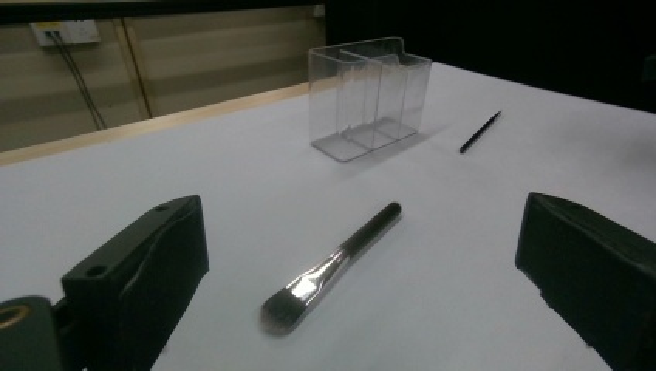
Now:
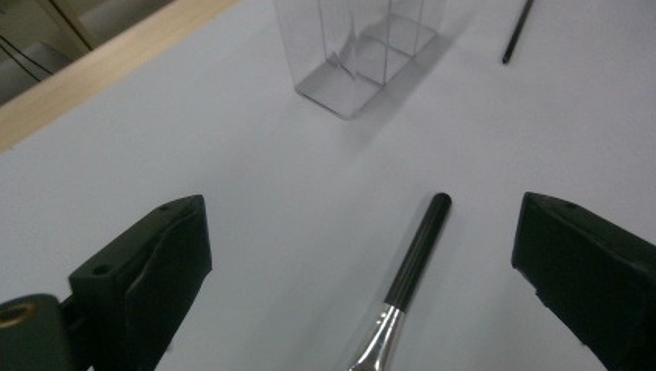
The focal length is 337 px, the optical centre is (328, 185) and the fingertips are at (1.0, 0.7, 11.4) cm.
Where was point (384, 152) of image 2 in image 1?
[363, 182]
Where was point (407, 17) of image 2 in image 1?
[397, 121]
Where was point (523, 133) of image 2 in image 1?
[466, 188]
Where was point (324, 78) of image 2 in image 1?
[332, 140]
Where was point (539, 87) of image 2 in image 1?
[482, 167]
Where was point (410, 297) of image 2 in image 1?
[357, 253]
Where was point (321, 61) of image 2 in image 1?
[332, 132]
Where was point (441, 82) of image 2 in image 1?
[414, 156]
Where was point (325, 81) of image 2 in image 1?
[332, 142]
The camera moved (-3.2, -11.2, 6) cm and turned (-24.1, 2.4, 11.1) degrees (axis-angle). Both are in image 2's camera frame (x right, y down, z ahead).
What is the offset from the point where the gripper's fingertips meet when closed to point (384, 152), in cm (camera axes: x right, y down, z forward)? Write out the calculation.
Match in image 1: (363, 182)
Lens distortion: small
Corrected for the turn = (363, 182) rotated by (24.1, -2.4, -11.1) degrees = (335, 26)
Parallax in y = 26 − 152 = -126 px
Pixels from centre = 26 − 185 = -159 px
Depth = (focal length × move down − pixels from centre × move ahead) / parallax = (337 × (-11.2) − (-159) × 6) / (-126) = (-3774.4 − (-954)) / (-126) = -2820.4 / (-126) = 22.4 cm
Right of the camera = (x − centre x) × depth / focal length = (384 − 328) × 22.4 / 337 = 3.7 cm
Down from the camera = (y − centre y) × depth / focal length = (152 − 185) × 22.4 / 337 = -2.2 cm
From the fingertips = (right, down, depth) − fingertips = (3.7, -2.2, 22.4) − (1.0, 0.7, 11.4) = (2.7, -2.9, 11.0) cm
Between the fingers? no
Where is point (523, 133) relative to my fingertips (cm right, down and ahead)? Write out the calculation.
Match in image 1: (466, 188)
Lens distortion: small
Corrected for the turn = (466, 188) rotated by (24.1, -2.4, -11.1) degrees = (447, 11)
Parallax in y = 11 − 133 = -122 px
Pixels from centre = 11 − 185 = -174 px
Depth = (focal length × move down − pixels from centre × move ahead) / parallax = (337 × (-11.2) − (-174) × 6) / (-122) = (-3774.4 − (-1044)) / (-122) = -2730.4 / (-122) = 22.4 cm
Right of the camera = (x − centre x) × depth / focal length = (523 − 328) × 22.4 / 337 = 13.0 cm
Down from the camera = (y − centre y) × depth / focal length = (133 − 185) × 22.4 / 337 = -3.5 cm
From the fingertips = (right, down, depth) − fingertips = (13.0, -3.5, 22.4) − (1.0, 0.7, 11.4) = (12.0, -4.2, 11.0) cm
Between the fingers? no
